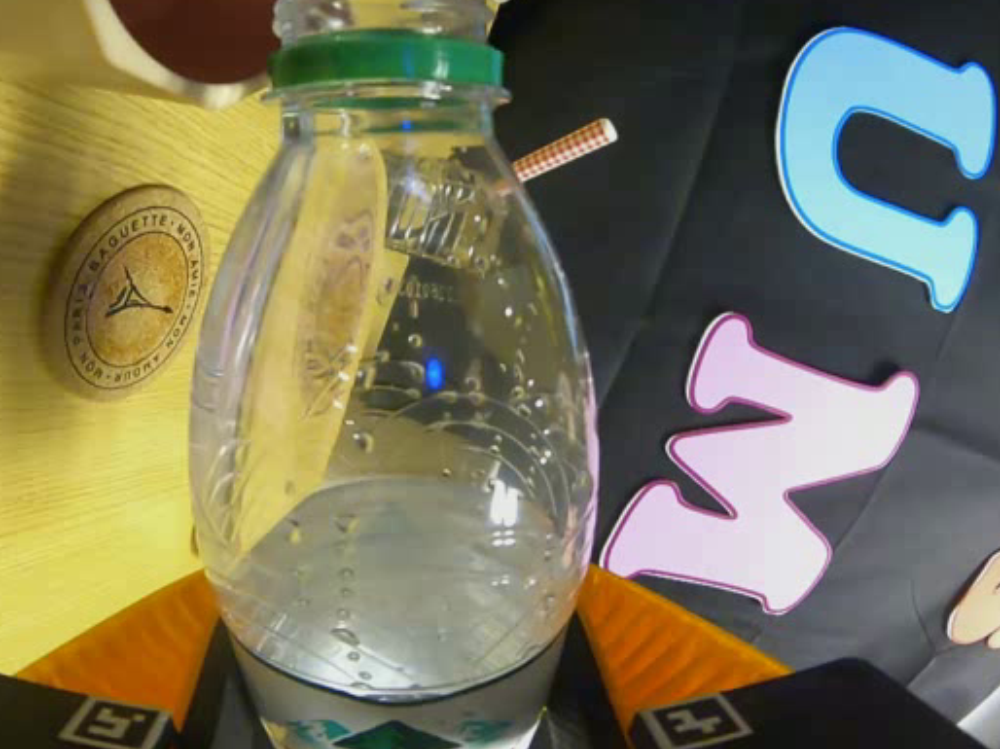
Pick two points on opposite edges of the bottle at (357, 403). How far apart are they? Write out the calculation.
Actual size ≈ 5.8 cm
Endpoints: (193, 403), (592, 403)
Size in the image = 592 - 193 = 399 px
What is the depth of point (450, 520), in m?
0.080
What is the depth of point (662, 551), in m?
0.598
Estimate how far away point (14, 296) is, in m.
0.187
